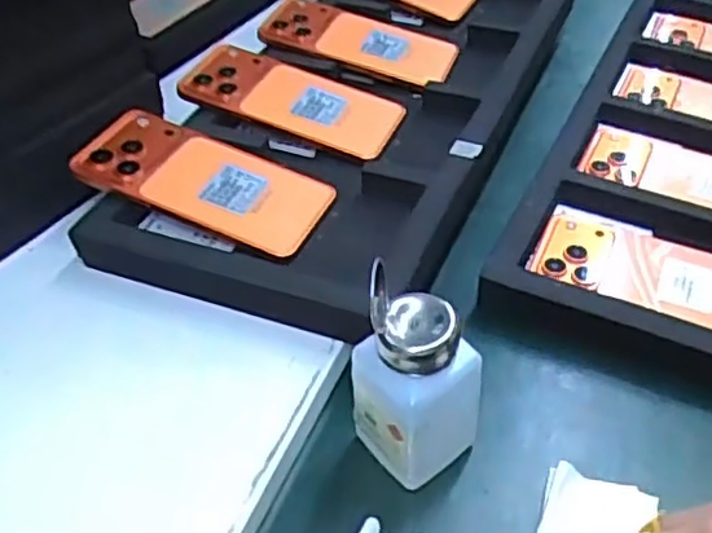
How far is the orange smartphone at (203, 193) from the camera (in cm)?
52.9
